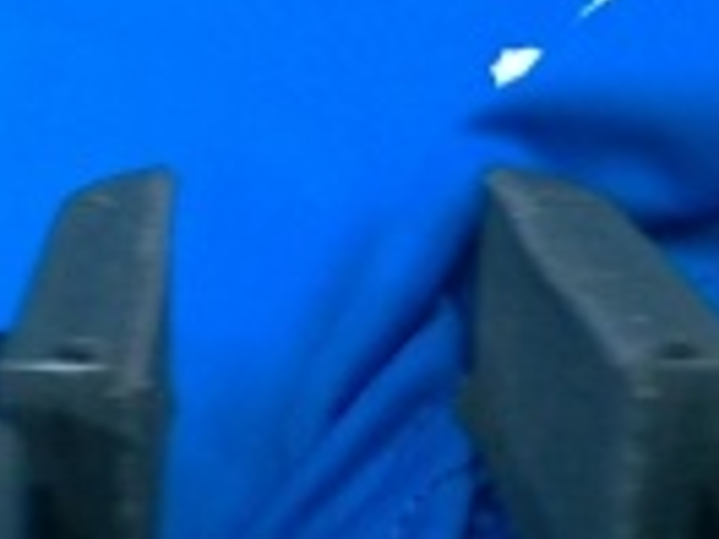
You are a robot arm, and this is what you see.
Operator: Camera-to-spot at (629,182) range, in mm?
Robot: approx. 97 millimeters
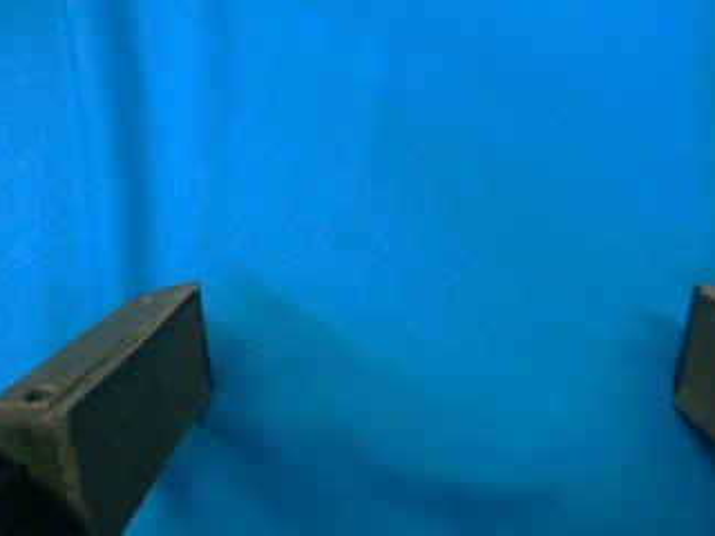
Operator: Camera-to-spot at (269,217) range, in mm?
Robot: approx. 102 millimeters
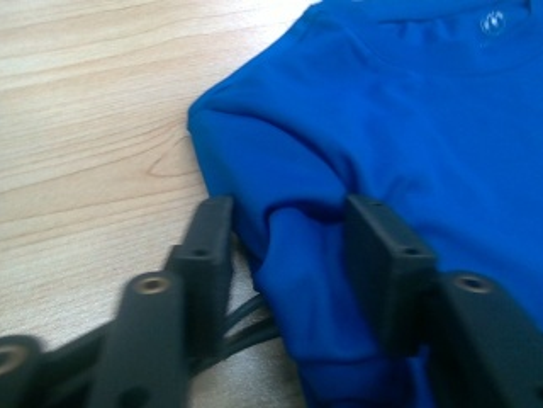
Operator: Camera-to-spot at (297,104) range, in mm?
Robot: approx. 130 millimeters
